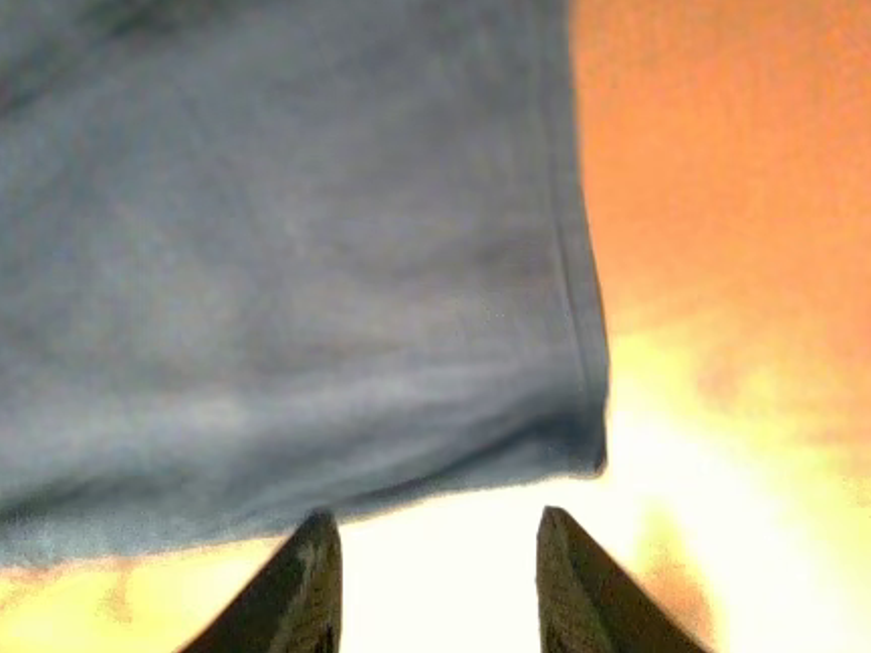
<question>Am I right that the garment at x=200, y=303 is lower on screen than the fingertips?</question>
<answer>nope</answer>
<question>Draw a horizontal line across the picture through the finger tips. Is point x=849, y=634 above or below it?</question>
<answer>below</answer>
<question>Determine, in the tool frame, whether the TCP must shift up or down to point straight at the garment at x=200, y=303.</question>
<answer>down</answer>
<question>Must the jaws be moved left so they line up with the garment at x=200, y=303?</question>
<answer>yep</answer>
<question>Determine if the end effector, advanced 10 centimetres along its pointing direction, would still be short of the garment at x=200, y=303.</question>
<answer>yep</answer>
